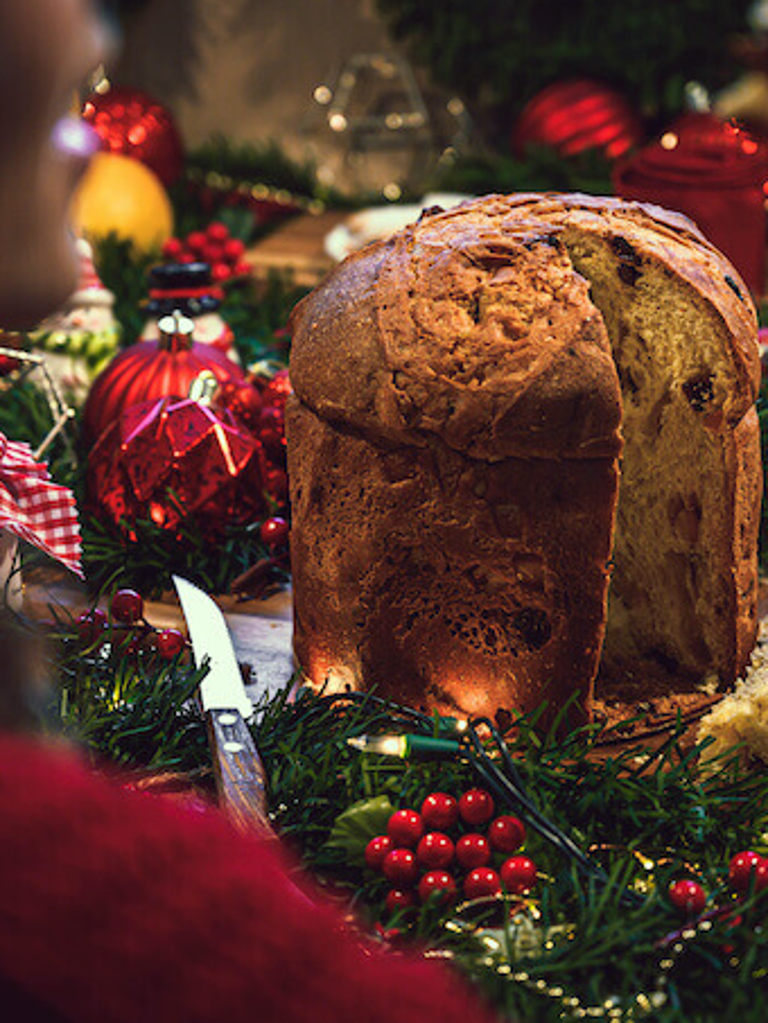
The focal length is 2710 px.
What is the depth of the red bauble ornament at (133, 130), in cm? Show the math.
Endpoints: (86, 102), (183, 156)
True size ~ 6.1 cm
Size in pixels = sqrt((183 - 86)**2 + (156 - 102)**2) = 111 px
Depth = focal length * true size / size in pixels = 2710 * 6.1 / 111 = 148.9 cm
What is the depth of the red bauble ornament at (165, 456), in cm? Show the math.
Endpoints: (88, 463), (264, 463)
True size ~ 6.3 cm
Size in pixels = 264 - 88 = 176 px
Depth = focal length * true size / size in pixels = 2710 * 6.3 / 176 = 97.0 cm
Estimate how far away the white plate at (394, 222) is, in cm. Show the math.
Endpoints: (327, 255), (460, 193)
True size ~ 6.9 cm
Size in pixels = sqrt((460 - 327)**2 + (255 - 193)**2) = 147 px
Depth = focal length * true size / size in pixels = 2710 * 6.9 / 147 = 127.2 cm
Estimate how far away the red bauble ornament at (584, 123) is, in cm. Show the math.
Endpoints: (515, 125), (641, 135)
True size ~ 7.0 cm
Size in pixels = sqrt((641 - 515)**2 + (135 - 125)**2) = 126 px
Depth = focal length * true size / size in pixels = 2710 * 7.0 / 126 = 150.6 cm
